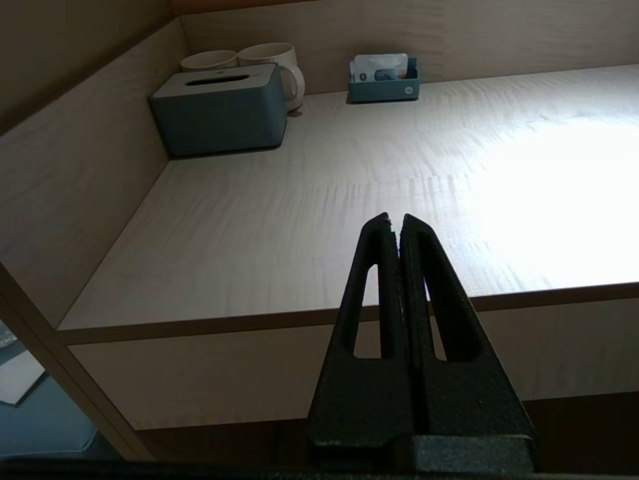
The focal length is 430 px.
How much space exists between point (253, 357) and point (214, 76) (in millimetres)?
413

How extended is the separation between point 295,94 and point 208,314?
16.57 inches

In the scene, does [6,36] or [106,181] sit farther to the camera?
[106,181]

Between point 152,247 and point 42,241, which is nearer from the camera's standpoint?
point 42,241

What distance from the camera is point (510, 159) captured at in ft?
1.696

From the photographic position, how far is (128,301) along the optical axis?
41.6cm

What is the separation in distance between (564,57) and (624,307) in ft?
1.772

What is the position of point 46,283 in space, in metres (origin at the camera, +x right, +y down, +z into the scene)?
(-0.236, 0.038, 0.395)

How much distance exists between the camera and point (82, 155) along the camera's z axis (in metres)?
0.457

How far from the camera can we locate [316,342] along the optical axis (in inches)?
15.41

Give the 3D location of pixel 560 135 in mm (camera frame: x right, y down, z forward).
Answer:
(321, -139, 549)

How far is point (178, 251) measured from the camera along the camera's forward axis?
465 millimetres

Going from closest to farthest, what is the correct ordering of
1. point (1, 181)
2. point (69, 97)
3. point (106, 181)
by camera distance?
point (1, 181), point (69, 97), point (106, 181)

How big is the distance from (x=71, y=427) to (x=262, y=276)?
0.384m

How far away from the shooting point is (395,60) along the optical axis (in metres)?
0.688

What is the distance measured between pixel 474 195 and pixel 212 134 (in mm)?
359

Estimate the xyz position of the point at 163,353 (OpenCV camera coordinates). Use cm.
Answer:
(-14.2, 10.4, 40.6)

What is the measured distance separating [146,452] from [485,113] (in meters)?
0.628

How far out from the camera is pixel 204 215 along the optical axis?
509 millimetres

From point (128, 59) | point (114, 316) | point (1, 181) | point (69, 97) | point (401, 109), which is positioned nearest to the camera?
point (1, 181)

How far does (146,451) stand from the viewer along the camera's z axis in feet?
1.626

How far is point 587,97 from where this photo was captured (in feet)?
2.072

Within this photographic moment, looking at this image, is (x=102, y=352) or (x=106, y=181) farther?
(x=106, y=181)
